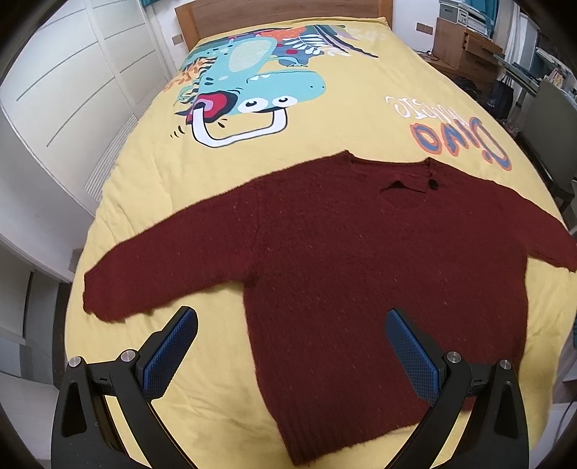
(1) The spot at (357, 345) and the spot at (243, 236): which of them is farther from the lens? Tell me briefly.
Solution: It would be the spot at (243, 236).
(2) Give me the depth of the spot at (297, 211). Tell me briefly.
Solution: Estimated at 33.4 cm.
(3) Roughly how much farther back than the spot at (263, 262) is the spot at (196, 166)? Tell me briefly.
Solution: 12.2 cm, approximately.
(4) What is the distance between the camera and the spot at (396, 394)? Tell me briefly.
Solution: Roughly 21.5 cm from the viewpoint.
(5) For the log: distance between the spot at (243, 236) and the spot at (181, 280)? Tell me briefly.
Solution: Somewhere around 11.7 cm.
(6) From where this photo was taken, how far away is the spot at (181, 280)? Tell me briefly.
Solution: Roughly 30.4 cm.
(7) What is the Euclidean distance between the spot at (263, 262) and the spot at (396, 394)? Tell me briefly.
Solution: I get 25.7 cm.
